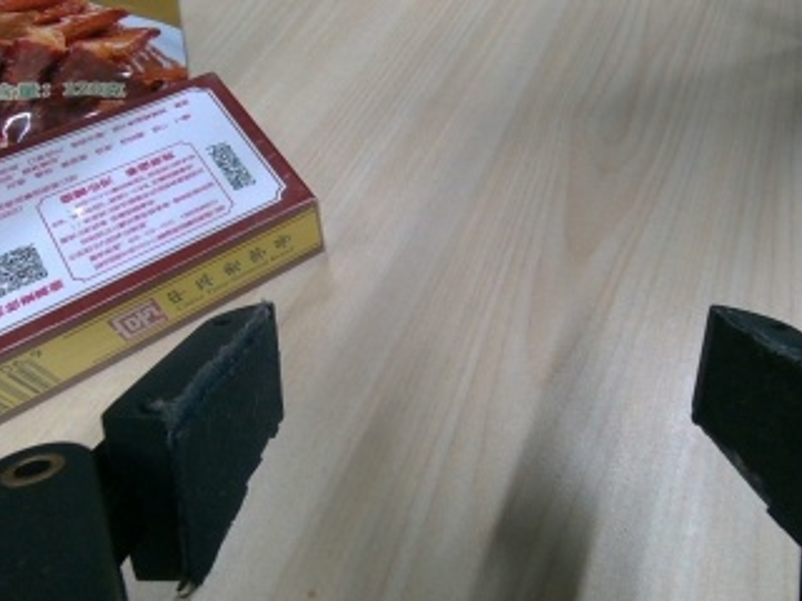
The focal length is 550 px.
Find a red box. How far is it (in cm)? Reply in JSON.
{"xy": [83, 251], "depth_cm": 12.5}
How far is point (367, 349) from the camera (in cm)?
14.3
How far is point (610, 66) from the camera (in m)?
0.21
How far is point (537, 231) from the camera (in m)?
0.17
